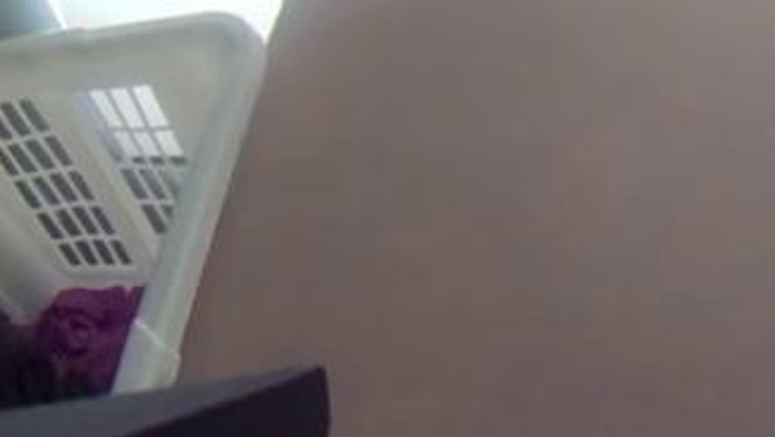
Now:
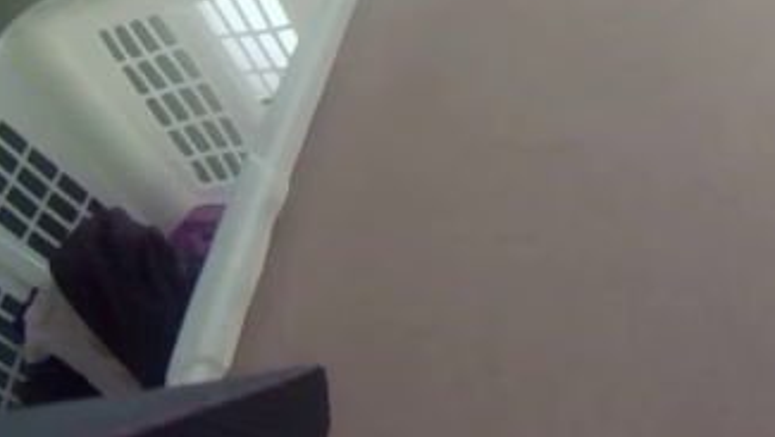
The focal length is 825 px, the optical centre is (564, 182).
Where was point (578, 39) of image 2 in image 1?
[484, 201]
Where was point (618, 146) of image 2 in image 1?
[529, 336]
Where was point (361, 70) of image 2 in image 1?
[251, 216]
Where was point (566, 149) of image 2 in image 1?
[473, 335]
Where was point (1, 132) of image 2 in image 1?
out of view
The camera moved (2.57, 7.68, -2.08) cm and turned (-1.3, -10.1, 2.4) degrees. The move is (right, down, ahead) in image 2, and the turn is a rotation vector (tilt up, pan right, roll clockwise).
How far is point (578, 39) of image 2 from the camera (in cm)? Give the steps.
Same point in image 1: (484, 201)
Lens distortion: small
With the camera's turn undone = (484, 201) rotated by (1.3, 10.1, -2.4) degrees = (630, 182)
Parallax in y = 182 - 39 = 143 px
Pixels from centre = 182 - 182 = 0 px
Depth = (focal length * move down - pixels from centre * move ahead) / parallax = (825 * 7.68 - 0 * (-2.08)) / 143 = (6336 - 0) / 143 = 6336 / 143 = 44.3 cm
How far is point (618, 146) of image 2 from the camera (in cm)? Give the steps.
Same point in image 1: (529, 336)
Lens distortion: small
With the camera's turn undone = (529, 336) rotated by (1.3, 10.1, -2.4) degrees = (681, 316)
Parallax in y = 316 - 146 = 170 px
Pixels from centre = 316 - 182 = 134 px
Depth = (focal length * move down - pixels from centre * move ahead) / parallax = (825 * 7.68 - 134 * (-2.08)) / 170 = (6336 - (-278.72)) / 170 = 6614.72 / 170 = 38.9 cm
